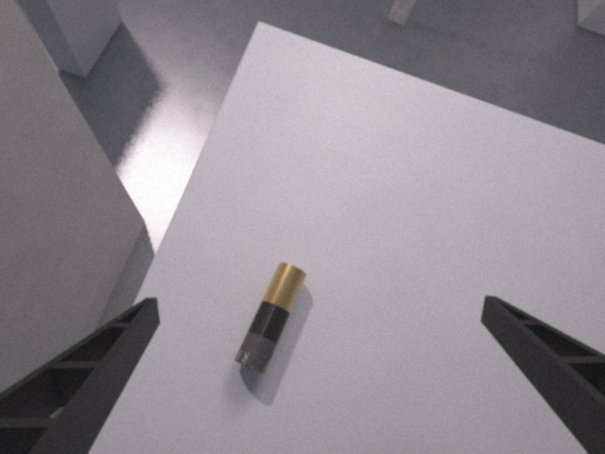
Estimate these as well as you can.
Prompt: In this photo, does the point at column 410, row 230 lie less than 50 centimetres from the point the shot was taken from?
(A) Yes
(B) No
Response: A

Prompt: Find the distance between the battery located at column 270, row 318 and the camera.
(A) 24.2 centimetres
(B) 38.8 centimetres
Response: A

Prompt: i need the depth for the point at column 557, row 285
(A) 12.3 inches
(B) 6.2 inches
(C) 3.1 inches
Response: A

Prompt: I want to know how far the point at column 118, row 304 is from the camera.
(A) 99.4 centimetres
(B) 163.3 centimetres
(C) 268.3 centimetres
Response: A

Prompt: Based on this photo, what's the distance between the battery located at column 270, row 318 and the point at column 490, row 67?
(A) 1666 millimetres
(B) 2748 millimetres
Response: A

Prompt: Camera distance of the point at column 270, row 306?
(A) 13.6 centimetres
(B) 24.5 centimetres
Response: B

